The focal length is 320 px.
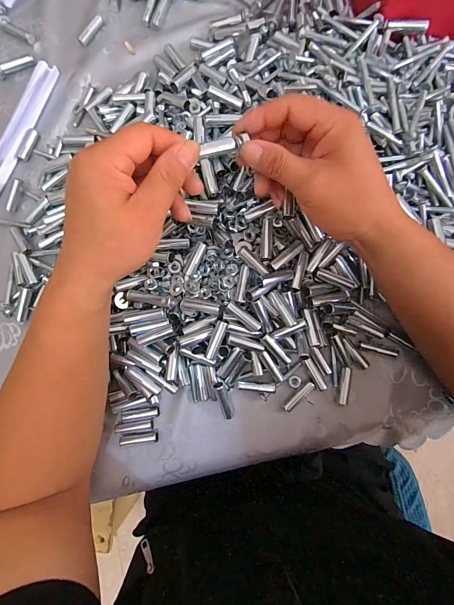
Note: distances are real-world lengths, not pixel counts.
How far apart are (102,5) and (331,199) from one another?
42.5 cm

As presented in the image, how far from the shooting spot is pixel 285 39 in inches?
14.78

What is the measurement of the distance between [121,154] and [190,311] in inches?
6.60

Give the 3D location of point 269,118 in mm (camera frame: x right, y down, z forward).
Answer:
(32, -138, 240)

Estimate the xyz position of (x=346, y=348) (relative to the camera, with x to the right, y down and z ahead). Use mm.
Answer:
(125, 48, 337)

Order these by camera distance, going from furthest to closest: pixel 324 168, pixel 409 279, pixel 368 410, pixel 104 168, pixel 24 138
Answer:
pixel 24 138
pixel 368 410
pixel 409 279
pixel 324 168
pixel 104 168

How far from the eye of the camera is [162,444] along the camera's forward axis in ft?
1.114

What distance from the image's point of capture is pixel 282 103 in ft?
0.762

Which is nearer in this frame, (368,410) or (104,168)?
(104,168)

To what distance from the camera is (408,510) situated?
594 mm

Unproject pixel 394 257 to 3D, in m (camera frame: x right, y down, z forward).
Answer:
(0.131, -0.035, 0.251)

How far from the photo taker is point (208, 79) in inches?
14.58

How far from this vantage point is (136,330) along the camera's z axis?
32.0 centimetres

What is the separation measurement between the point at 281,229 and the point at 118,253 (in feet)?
0.568

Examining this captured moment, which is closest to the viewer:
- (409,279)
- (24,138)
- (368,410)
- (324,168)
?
(324,168)

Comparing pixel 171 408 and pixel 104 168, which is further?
pixel 171 408

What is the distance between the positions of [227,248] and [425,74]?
10.64 inches

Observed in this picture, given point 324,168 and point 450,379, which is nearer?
point 324,168

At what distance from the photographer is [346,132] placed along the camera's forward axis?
0.225 m

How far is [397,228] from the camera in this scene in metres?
0.242

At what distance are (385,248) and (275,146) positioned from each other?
0.380 ft

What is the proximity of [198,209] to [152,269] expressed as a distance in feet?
0.261

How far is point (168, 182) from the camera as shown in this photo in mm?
225
